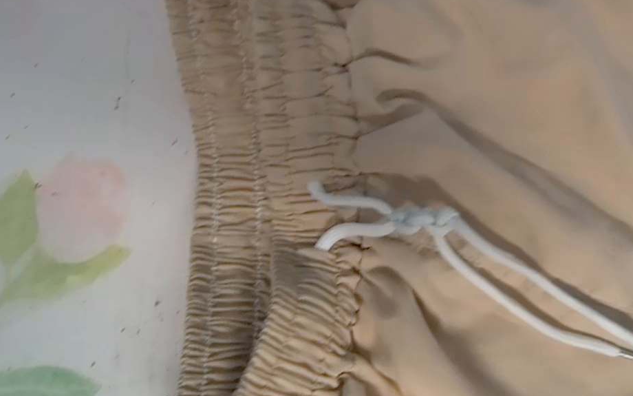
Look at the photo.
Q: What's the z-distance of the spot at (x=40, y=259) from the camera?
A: approx. 23.3 cm
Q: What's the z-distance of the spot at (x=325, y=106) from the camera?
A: approx. 20.3 cm
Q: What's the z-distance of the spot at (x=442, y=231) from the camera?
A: approx. 19.7 cm
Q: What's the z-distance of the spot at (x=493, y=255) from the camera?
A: approx. 19.9 cm
